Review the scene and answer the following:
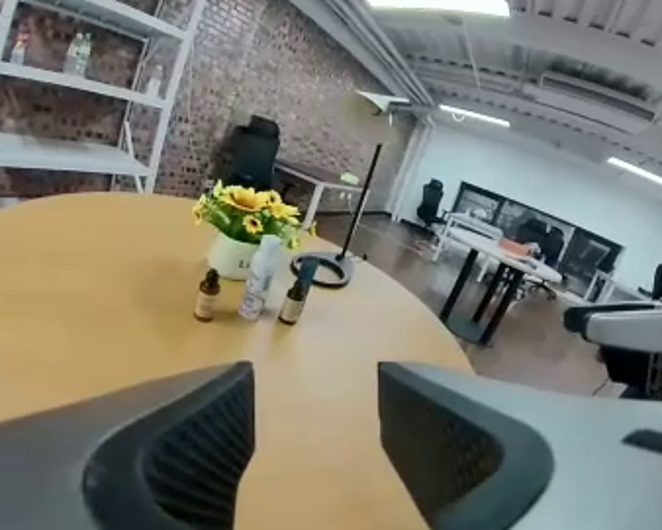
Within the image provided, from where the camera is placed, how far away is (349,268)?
0.78 metres

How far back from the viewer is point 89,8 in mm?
955

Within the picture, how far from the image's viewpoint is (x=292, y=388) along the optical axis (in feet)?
1.25

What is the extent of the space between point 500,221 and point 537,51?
3.28m

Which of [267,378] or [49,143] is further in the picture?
[49,143]

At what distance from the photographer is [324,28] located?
8.831 ft

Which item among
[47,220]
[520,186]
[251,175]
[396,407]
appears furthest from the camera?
[520,186]

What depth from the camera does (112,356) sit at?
11.84 inches

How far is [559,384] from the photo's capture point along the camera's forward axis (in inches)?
83.45

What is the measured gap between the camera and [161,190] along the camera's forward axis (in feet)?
7.48

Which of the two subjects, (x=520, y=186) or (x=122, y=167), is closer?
(x=122, y=167)

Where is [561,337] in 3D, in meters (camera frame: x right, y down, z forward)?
(2.728, 0.955, 3.089)

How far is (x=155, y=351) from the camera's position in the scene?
1.114 ft

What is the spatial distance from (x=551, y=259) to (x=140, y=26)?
18.519 ft

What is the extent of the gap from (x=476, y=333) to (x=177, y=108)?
126.64 inches

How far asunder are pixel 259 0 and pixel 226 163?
5.303 feet

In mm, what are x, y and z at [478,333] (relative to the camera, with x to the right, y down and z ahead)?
(1301, 635, 2511)
